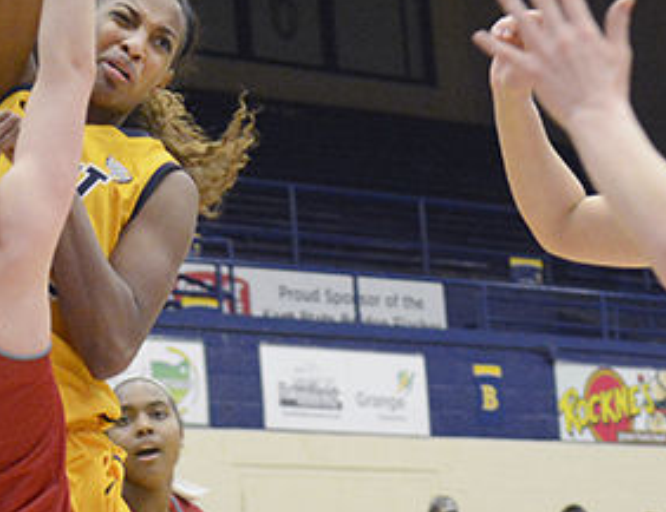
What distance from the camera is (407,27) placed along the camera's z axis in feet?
86.7

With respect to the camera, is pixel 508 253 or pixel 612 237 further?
pixel 508 253

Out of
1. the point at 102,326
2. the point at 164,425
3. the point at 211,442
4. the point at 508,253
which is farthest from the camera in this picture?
the point at 508,253

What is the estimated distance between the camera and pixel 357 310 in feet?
61.4

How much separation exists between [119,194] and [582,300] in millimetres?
18125

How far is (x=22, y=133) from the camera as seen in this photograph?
141 inches

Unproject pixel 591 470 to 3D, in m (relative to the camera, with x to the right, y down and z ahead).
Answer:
(2.20, 1.83, 19.19)

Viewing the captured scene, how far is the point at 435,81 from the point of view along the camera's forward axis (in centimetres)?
2650

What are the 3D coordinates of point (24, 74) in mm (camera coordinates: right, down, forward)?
(-569, -336, 4209)

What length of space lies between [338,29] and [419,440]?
27.9 feet

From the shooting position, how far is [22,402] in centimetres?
349

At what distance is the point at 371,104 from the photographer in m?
25.8

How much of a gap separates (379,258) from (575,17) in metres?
19.4

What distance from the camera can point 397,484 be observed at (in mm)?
18113

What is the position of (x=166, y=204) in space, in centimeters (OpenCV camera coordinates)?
(-31, -10, 417)

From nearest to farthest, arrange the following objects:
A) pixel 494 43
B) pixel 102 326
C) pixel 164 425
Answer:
pixel 494 43 → pixel 102 326 → pixel 164 425

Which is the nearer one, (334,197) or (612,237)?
(612,237)

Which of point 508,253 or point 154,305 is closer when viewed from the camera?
point 154,305

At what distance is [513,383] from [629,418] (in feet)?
4.42

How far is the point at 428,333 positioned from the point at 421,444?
93 cm

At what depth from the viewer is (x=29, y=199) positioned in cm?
350

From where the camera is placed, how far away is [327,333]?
18.0 meters

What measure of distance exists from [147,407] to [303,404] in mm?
12423
